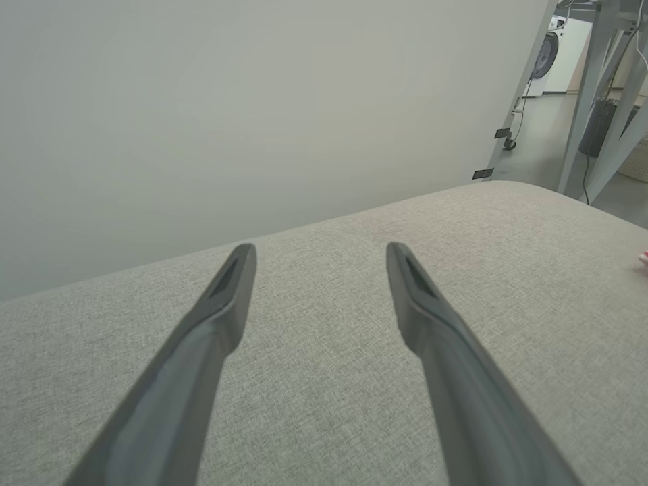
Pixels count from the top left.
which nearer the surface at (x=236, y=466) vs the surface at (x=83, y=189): the surface at (x=236, y=466)
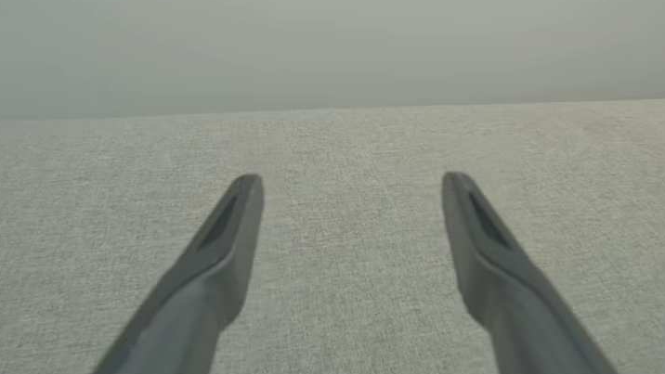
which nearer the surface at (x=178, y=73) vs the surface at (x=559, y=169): the surface at (x=559, y=169)
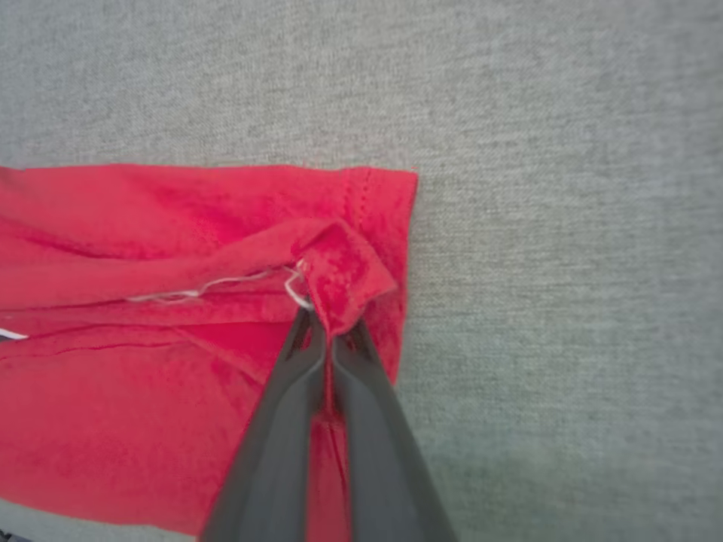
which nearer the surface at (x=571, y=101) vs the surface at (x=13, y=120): the surface at (x=571, y=101)
